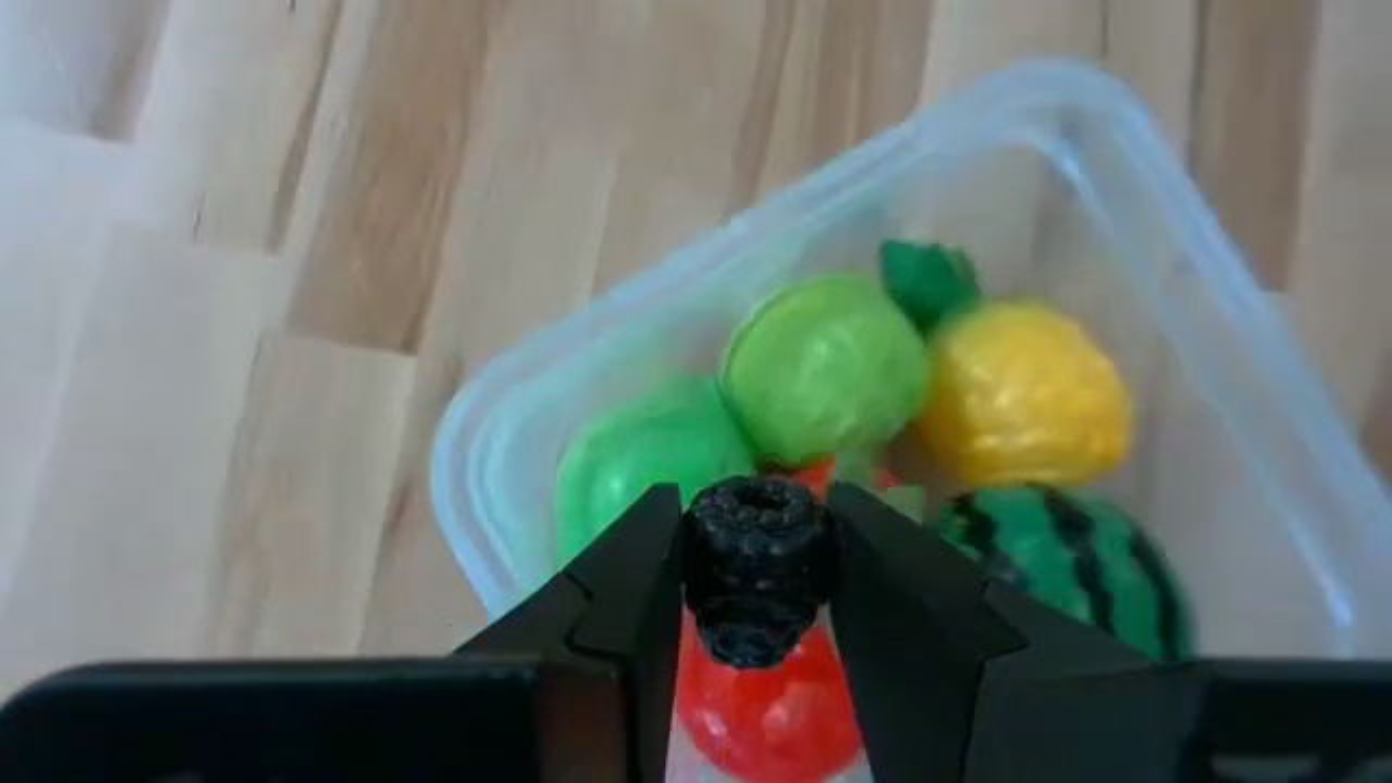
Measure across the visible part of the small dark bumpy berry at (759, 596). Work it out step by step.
Physical size ≈ 2.7 cm
Edges: (759, 479), (759, 666)
Apparent size = 666 - 479 = 187 px
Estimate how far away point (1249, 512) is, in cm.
22.5
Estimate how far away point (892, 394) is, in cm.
16.2
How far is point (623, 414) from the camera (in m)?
0.17
